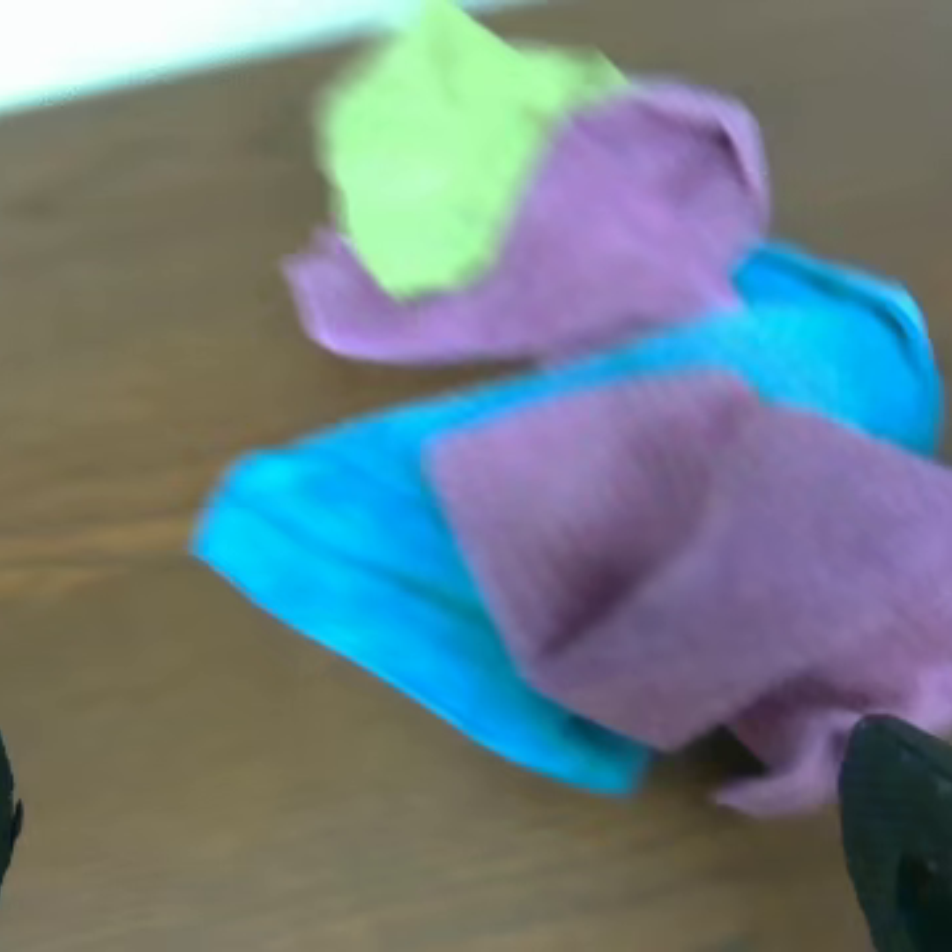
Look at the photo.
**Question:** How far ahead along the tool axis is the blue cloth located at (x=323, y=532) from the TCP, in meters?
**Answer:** Approx. 0.233 meters

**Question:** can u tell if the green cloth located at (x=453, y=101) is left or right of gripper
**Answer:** Right

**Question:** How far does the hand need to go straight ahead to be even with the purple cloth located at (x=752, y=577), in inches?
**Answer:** Approx. 5.4 inches

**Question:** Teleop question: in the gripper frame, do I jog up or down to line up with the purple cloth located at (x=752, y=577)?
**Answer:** Down

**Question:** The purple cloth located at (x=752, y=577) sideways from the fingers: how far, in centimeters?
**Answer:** Right 9.5 centimeters

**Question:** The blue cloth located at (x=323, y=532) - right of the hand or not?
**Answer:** No

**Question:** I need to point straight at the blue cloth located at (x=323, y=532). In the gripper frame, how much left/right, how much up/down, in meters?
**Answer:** Left 0.037 meters and down 0.095 meters

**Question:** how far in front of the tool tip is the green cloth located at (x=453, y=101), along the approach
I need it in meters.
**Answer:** Approx. 0.386 meters

